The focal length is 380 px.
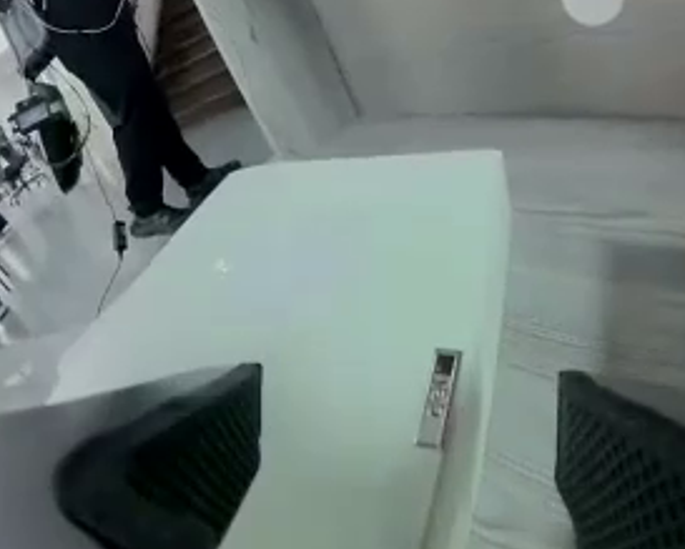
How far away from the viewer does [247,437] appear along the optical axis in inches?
3.59

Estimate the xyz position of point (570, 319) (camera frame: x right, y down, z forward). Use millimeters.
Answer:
(120, 29, 182)

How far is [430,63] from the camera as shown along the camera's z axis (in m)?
0.35

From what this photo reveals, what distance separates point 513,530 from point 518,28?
360 mm

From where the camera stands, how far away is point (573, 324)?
0.592 ft

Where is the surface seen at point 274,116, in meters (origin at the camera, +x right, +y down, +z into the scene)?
(-0.080, -0.174, 0.401)

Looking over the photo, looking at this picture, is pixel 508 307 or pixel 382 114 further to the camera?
pixel 382 114

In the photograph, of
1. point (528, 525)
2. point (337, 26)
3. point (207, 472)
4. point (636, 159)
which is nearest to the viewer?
point (207, 472)

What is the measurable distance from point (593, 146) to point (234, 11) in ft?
1.22

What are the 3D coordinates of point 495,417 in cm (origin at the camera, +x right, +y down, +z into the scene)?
(7.1, 7.1, 17.2)

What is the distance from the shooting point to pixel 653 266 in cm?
17.3

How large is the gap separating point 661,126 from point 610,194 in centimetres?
10.4

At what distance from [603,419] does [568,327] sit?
0.14 metres

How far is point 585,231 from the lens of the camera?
0.693 feet

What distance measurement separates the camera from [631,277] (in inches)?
7.00

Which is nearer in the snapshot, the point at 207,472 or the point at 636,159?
the point at 207,472

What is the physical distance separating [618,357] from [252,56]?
41.2 cm

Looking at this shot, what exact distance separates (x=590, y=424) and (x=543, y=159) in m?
0.27

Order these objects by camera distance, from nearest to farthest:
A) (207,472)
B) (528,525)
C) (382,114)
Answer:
(207,472), (528,525), (382,114)

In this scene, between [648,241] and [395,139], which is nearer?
[648,241]

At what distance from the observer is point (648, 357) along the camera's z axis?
149 millimetres

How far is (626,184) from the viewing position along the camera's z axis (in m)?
0.22

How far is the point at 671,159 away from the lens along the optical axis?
208mm
